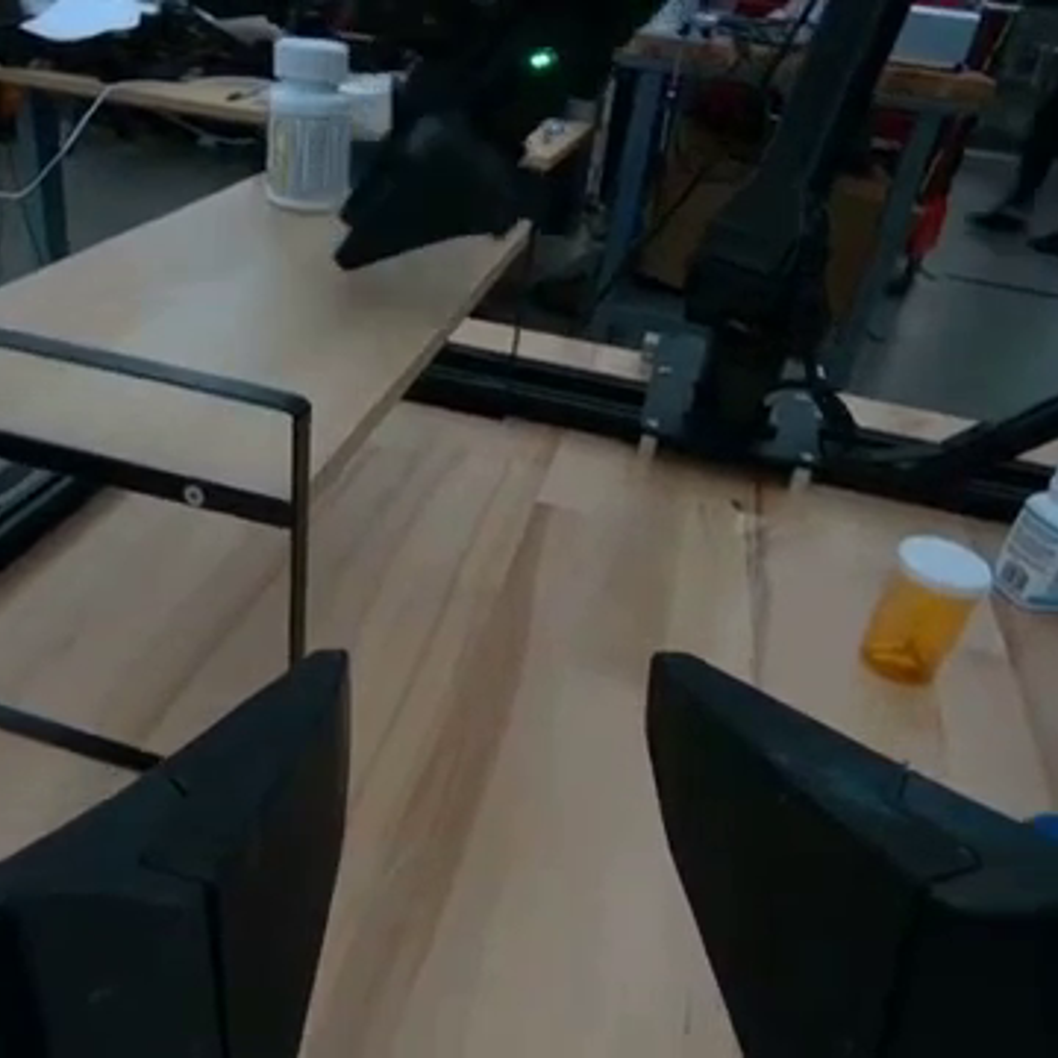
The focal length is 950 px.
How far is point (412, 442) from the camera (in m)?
0.666
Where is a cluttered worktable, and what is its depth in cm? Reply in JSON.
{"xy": [530, 553], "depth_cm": 56.3}
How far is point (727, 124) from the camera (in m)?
2.607
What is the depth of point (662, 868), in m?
0.378
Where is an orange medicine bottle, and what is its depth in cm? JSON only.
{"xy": [936, 589], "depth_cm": 45.9}
